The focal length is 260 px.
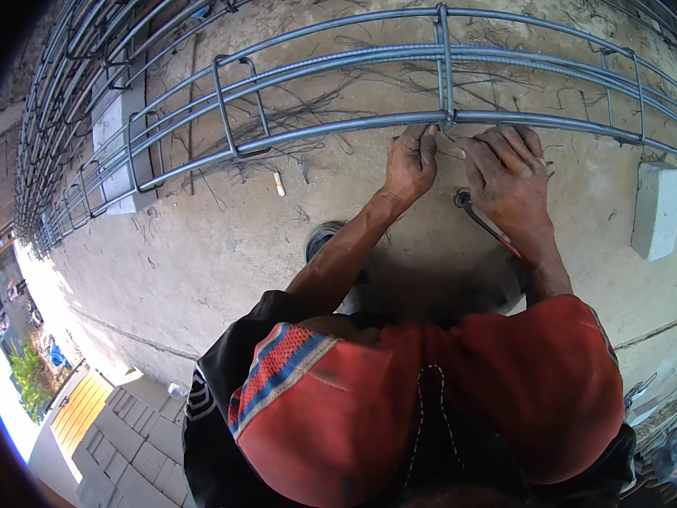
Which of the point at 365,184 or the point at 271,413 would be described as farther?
the point at 365,184

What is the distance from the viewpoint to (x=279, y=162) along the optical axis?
41.5cm

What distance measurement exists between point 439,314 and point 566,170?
1.120 feet

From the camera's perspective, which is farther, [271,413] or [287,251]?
[287,251]

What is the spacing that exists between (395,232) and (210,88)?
1.428 feet

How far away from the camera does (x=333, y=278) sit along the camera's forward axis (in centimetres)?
32.9

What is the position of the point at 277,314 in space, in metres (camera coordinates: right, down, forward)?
(-0.075, 0.072, 0.304)

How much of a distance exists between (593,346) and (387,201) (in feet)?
0.886

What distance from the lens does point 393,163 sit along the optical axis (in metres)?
0.293

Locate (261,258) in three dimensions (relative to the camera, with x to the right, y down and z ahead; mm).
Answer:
(-158, 10, 524)

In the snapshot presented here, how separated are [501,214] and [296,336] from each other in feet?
0.670

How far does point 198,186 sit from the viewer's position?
1.562 ft

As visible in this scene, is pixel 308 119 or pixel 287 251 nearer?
pixel 308 119

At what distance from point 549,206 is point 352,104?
0.370 m

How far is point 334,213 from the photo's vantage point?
0.439 m

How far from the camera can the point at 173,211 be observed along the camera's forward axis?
1.711 feet

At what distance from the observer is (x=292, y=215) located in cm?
46.0

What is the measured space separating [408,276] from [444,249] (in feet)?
0.261

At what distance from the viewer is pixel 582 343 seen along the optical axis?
0.293 feet

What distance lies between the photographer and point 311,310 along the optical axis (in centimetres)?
33.0

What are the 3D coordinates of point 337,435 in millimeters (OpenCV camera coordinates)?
(-3, 75, 89)
